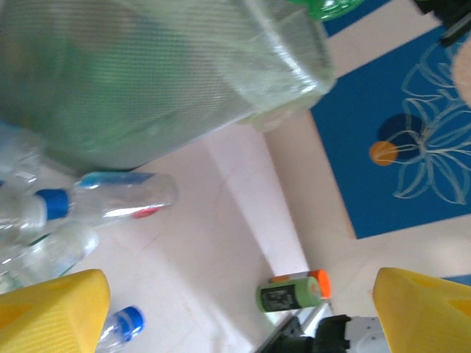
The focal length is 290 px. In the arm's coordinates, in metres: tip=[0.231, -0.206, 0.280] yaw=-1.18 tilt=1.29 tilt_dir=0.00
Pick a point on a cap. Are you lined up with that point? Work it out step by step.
Cap: at (56, 198)
Going straight down, the gripper lands: left of the picture
Gap right in the picture ≈ -0.001 m
Gap up in the picture ≈ 0.119 m
Picture right, in the arm's axes = (cos(yaw), sin(yaw)) = (cos(-1.18), sin(-1.18)) = (0.381, -0.925)
Picture up, in the arm's axes = (-sin(yaw), cos(yaw)) = (0.925, 0.381)
Move = gap right * picture right + gap up * picture up = -0.001 * (0.381, -0.925) + 0.119 * (0.925, 0.381) = (0.110, 0.046) m
New position = tip + move = (0.231, -0.206) + (0.110, 0.046) = (0.341, -0.160) m
Distance to move = sqrt(0.110^2 + 0.046^2) = 0.119 m
Lined up (within 0.02 m)? 0.119 >= 0.02, so no
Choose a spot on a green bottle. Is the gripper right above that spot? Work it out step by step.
Green bottle: at (298, 293)
Going straight down, the gripper lands: left of the picture
Gap right in the picture ≈ 0.388 m
Gap up in the picture ≈ 0.105 m
Picture right, in the arm's axes = (cos(yaw), sin(yaw)) = (cos(-1.18), sin(-1.18)) = (0.381, -0.925)
Picture up, in the arm's axes = (-sin(yaw), cos(yaw)) = (0.925, 0.381)
Move = gap right * picture right + gap up * picture up = 0.388 * (0.381, -0.925) + 0.105 * (0.925, 0.381) = (0.245, -0.319) m
New position = tip + move = (0.231, -0.206) + (0.245, -0.319) = (0.476, -0.525) m
Distance to move = sqrt(0.245^2 + (-0.319)^2) = 0.402 m
Lined up (within 0.02 m)? 0.402 >= 0.02, so no
